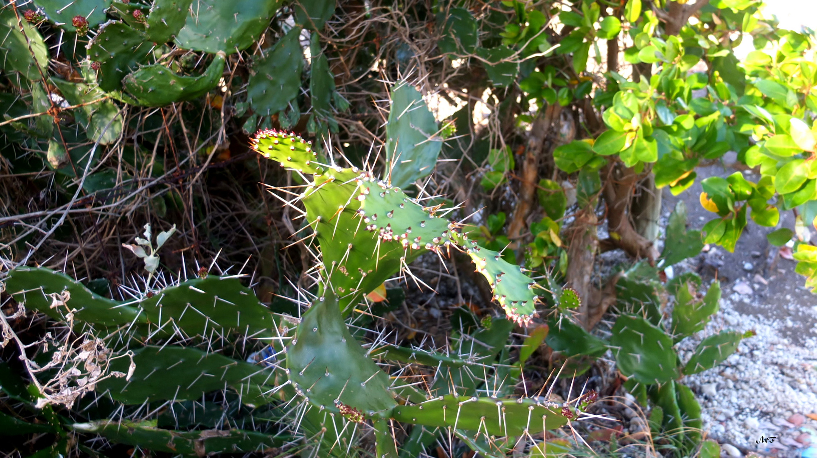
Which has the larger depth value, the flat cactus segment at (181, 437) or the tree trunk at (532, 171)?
the tree trunk
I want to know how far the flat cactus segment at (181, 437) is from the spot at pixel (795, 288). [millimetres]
1043 millimetres
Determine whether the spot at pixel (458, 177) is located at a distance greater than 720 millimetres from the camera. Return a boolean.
true
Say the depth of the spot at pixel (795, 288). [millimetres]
1267 millimetres
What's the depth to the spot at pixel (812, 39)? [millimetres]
814 millimetres
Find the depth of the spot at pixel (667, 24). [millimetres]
1004 millimetres
